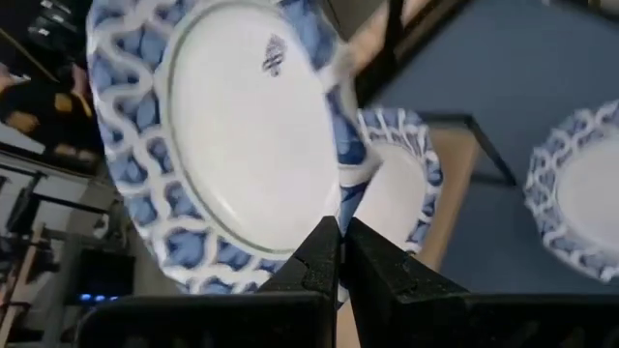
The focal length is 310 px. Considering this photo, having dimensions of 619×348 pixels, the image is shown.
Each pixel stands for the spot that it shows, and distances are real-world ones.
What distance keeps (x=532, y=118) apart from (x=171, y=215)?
437 millimetres

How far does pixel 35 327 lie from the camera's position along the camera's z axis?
2.56 metres

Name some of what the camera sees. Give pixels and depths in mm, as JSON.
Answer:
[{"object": "shelf plate", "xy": [401, 184], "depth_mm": 307}]

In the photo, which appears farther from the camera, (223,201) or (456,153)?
(456,153)

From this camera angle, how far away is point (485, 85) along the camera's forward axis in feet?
1.52

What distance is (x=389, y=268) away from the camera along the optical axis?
68 mm

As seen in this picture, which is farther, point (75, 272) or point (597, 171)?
point (75, 272)

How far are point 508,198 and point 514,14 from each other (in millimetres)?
295

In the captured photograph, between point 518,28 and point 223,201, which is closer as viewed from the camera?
point 223,201

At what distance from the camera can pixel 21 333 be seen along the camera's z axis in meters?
2.48

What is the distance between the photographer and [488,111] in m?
0.45

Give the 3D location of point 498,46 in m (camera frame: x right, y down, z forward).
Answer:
(0.282, -0.197, 0.469)

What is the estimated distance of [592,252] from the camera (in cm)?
29.5

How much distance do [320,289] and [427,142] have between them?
251 mm

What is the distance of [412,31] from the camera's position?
21.67 inches

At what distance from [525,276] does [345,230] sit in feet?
1.14

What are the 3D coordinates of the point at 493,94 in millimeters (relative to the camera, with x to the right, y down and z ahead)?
(263, -120, 450)

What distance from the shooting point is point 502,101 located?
17.20 inches
